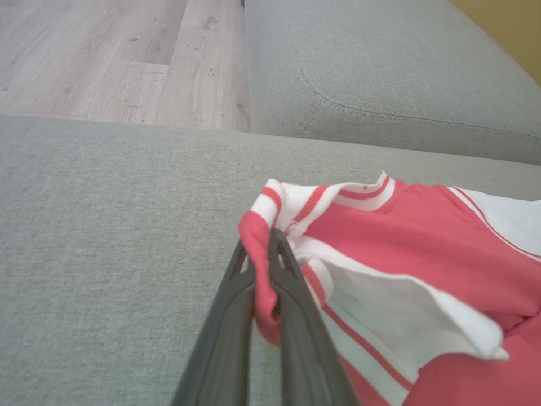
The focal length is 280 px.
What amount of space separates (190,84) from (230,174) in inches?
31.77

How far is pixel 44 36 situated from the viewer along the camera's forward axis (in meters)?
0.91

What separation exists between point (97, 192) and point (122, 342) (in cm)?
10.3

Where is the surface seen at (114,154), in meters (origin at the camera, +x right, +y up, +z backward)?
(-0.121, 0.038, -0.210)

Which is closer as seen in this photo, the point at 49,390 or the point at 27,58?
the point at 49,390

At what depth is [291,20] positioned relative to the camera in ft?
1.70

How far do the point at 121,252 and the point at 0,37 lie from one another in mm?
1239

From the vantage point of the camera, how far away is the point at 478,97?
17.21 inches

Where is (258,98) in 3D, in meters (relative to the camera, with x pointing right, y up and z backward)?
(-0.023, 0.201, -0.538)

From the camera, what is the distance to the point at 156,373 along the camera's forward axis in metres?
0.12

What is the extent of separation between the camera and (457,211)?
0.676 ft

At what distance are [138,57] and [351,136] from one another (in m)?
0.88

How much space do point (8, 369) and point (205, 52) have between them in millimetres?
1130

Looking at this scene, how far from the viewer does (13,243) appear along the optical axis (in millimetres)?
149

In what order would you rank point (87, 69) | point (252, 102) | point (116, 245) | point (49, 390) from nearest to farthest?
point (49, 390)
point (116, 245)
point (252, 102)
point (87, 69)

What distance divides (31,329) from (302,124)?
37.0 centimetres

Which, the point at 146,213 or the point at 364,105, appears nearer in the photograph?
the point at 146,213

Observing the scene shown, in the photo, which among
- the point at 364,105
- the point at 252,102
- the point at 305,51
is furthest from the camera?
the point at 252,102

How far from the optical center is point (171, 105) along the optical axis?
821 millimetres

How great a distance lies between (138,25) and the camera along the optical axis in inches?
41.91

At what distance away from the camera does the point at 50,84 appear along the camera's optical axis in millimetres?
780

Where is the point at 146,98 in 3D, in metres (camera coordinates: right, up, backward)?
(-0.370, 0.312, -0.818)

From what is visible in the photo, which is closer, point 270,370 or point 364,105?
point 270,370
